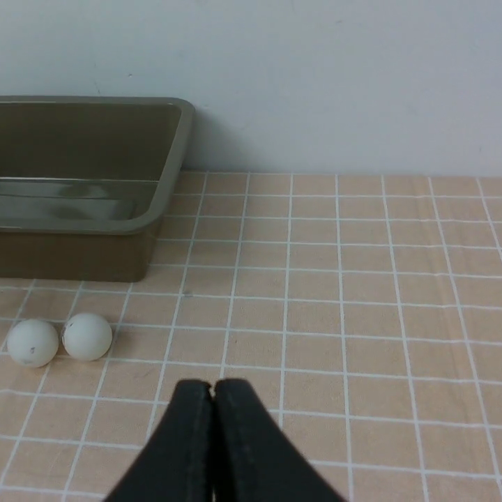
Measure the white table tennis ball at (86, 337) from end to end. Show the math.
Real size ≈ 3.9 cm
Edges: (63, 337), (111, 337)
Apparent size = 111 - 63 = 48 px
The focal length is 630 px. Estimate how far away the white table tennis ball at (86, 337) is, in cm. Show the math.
Distance = focal length · real size / apparent size = 630 · 3.9 / 48 = 51.2 cm
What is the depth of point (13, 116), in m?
0.693
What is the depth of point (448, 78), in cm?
60.6
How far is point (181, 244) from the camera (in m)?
0.630
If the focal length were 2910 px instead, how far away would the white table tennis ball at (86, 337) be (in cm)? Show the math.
Distance = focal length · real size / apparent size = 2910 · 3.9 / 48 = 236.4 cm
